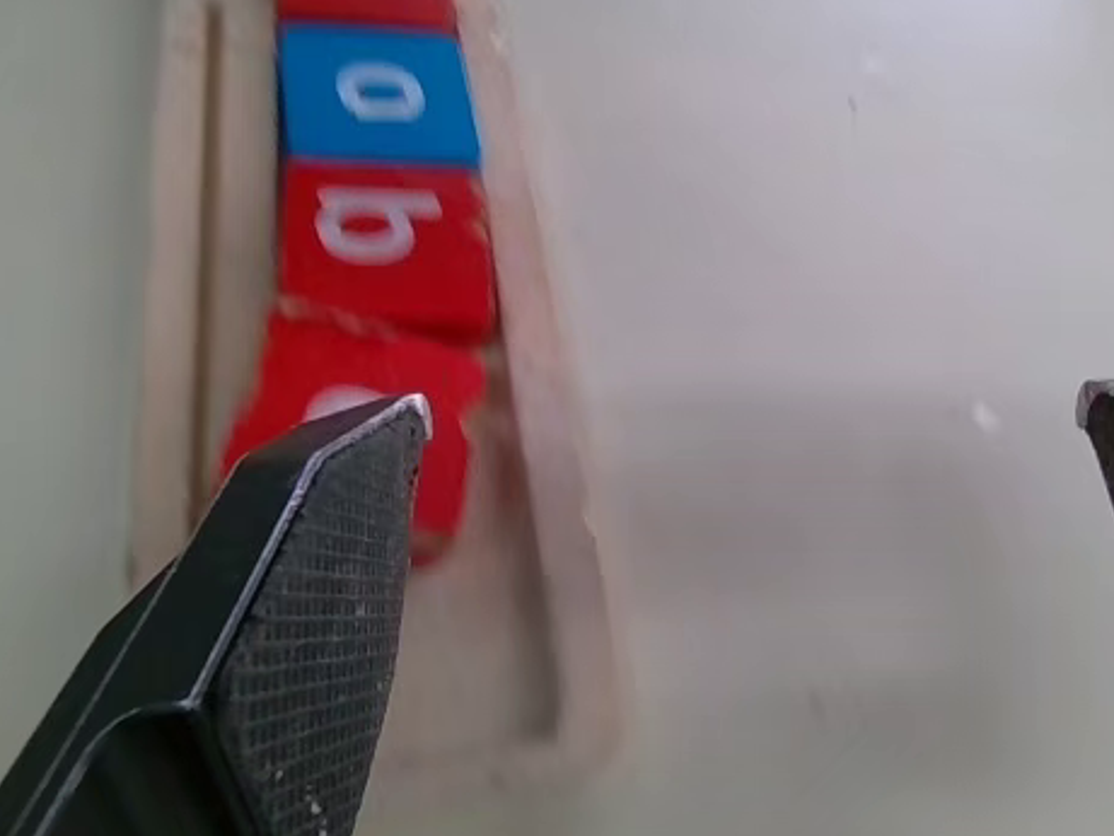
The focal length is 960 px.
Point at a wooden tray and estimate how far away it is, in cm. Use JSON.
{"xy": [503, 682], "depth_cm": 12.6}
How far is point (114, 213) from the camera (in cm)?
14.6
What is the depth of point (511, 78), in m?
0.184
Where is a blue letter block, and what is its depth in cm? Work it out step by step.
Pixel: (370, 93)
Opposite edges: (280, 90), (468, 101)
Span in pixels = sqrt((468 - 280)**2 + (101 - 90)**2) = 188 px
Physical span ~ 3.2 cm
Distance from the camera = focal length * physical span / span in pixels = 960 * 3.2 / 188 = 16.3 cm
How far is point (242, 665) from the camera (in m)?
0.060
